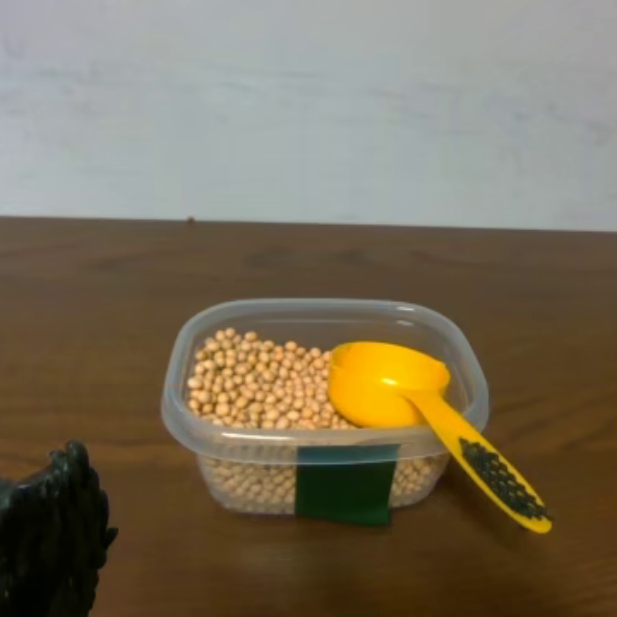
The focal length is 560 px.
[INFO] the tub near (239, 453) forward offset from the gripper tips along the gripper's axis: 11.7 centimetres.
[INFO] sideways alignment to the tub near (239, 453): Left 5.6 centimetres.
